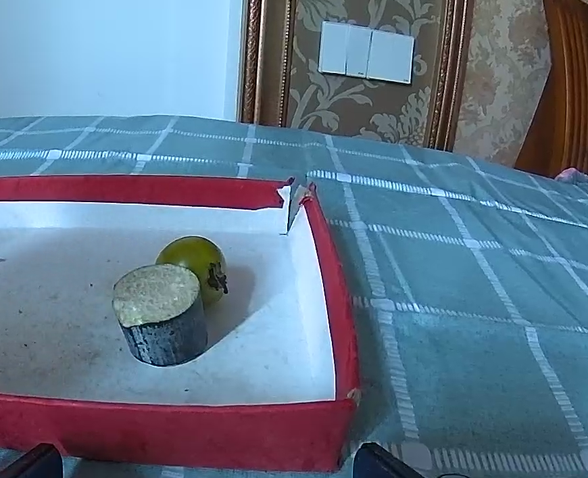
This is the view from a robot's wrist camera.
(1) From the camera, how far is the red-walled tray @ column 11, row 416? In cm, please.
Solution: Around 13.1 cm.
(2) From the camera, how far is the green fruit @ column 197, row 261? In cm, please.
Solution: Around 21.9 cm.
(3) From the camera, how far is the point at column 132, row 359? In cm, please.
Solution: Around 19.8 cm.
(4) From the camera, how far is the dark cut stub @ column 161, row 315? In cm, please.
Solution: Around 18.0 cm.
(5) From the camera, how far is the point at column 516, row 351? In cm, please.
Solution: Around 24.7 cm.
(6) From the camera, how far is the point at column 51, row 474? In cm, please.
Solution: Around 10.4 cm.
